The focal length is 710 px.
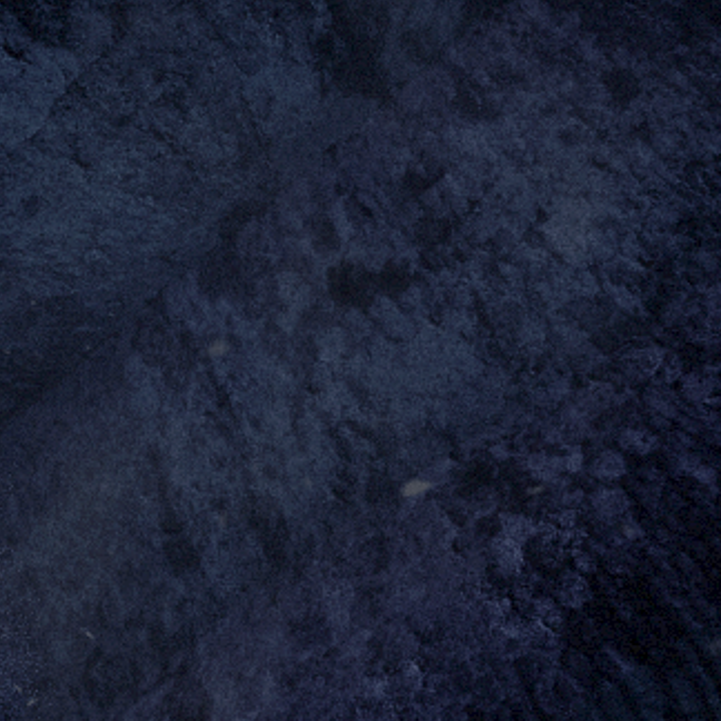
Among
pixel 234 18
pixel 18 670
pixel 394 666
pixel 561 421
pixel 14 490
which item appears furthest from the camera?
pixel 14 490

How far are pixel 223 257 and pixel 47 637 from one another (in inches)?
92.3

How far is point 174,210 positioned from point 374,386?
1.45 m

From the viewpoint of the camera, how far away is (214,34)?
338 cm

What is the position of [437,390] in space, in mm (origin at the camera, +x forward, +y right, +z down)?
(3441, 376, 163)

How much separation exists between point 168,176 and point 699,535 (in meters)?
2.98

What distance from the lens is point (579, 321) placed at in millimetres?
3299

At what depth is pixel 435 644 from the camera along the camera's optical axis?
8.03 ft

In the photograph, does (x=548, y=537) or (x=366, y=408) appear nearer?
(x=548, y=537)

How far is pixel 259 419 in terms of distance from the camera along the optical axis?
3.77 m

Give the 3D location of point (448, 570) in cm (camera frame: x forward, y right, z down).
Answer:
(270, 35, 83)

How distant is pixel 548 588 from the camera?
2342 mm

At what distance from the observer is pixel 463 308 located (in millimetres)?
3549

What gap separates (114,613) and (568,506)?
2482mm

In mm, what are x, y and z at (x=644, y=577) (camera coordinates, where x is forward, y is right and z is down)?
(2139, 889, 684)

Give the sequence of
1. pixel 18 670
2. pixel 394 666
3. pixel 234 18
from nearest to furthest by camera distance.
1. pixel 394 666
2. pixel 234 18
3. pixel 18 670

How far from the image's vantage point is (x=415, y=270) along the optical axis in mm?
3732

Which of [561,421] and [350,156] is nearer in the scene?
[561,421]

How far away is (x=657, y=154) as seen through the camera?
136 inches

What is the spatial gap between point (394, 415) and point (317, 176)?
5.04 feet

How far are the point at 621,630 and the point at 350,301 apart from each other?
2.25 meters

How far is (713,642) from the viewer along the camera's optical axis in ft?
6.31

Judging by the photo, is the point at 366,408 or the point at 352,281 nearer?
the point at 366,408
